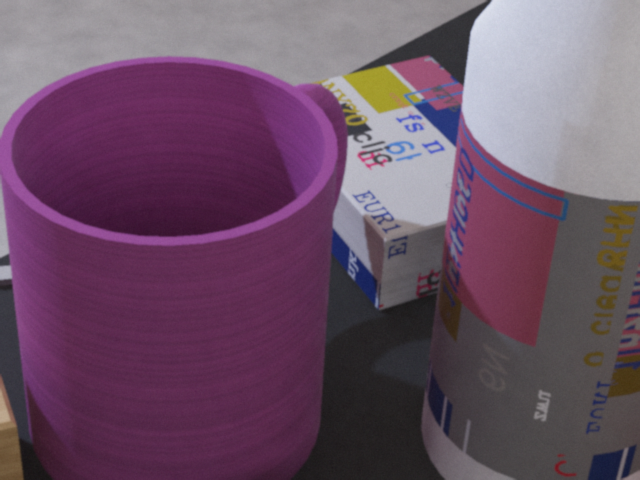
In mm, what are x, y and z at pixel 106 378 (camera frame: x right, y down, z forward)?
(-51, 33, 333)

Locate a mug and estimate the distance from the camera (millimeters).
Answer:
(172, 311), 318 millimeters

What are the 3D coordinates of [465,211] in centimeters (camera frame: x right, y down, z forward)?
(3.4, -0.7, 33.1)

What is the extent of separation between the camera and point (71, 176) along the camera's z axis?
374mm

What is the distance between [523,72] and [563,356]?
2.84 inches

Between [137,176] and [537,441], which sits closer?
[537,441]

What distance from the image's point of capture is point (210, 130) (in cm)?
38.0

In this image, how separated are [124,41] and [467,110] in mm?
1522

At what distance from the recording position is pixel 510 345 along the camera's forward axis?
336 mm

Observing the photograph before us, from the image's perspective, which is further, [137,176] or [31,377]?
[137,176]

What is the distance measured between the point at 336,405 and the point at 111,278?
0.107 metres

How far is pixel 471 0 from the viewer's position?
1.932 meters

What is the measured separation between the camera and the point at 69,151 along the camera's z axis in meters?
0.369

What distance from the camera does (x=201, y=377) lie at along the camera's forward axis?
0.332 m

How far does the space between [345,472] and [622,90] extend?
140mm

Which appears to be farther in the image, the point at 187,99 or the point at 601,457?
the point at 187,99

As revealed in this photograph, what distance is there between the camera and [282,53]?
179.4cm

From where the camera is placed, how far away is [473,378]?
0.350 metres
